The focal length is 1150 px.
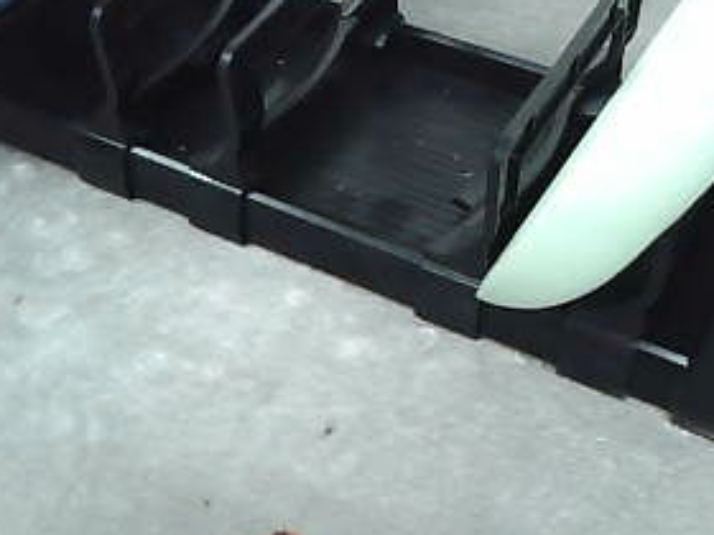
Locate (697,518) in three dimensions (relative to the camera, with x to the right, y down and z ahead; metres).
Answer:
(0.098, 0.072, 0.324)

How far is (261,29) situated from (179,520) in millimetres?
152

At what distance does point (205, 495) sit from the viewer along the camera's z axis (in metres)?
0.343

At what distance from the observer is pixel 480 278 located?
0.362 meters

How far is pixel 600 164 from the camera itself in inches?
9.76

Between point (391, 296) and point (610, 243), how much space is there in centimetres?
12.7

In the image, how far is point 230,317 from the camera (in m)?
0.390

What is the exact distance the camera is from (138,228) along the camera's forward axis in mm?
422

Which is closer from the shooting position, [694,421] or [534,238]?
[534,238]

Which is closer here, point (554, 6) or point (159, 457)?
point (159, 457)

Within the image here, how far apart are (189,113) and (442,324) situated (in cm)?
13.1

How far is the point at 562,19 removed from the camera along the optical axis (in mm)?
485

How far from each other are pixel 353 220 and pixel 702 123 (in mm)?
180

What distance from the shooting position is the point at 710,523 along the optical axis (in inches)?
12.71

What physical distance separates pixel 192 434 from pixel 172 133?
125mm

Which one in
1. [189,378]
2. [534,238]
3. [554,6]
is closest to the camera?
[534,238]

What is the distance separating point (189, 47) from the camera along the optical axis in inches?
17.81

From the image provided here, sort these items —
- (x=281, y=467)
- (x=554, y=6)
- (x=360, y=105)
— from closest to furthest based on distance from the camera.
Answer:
(x=281, y=467) → (x=360, y=105) → (x=554, y=6)

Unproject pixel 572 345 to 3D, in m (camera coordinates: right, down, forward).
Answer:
(0.067, 0.024, 0.353)

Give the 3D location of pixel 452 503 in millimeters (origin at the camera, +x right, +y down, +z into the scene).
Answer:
(28, 70, 335)

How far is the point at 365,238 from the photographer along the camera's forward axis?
1.250 ft

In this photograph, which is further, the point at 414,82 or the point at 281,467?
the point at 414,82

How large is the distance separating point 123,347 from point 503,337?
0.125 metres
